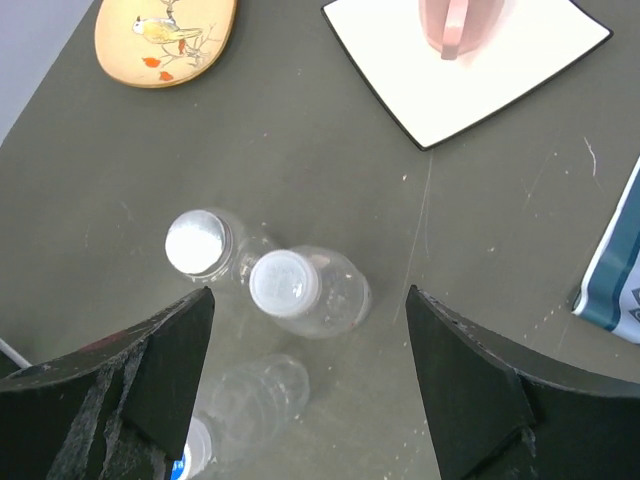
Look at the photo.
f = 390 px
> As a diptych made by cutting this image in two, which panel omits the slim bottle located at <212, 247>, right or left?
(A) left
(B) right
(B) right
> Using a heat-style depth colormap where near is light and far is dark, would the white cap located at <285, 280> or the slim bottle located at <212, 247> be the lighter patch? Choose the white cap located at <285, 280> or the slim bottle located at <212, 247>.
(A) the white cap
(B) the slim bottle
(A) the white cap
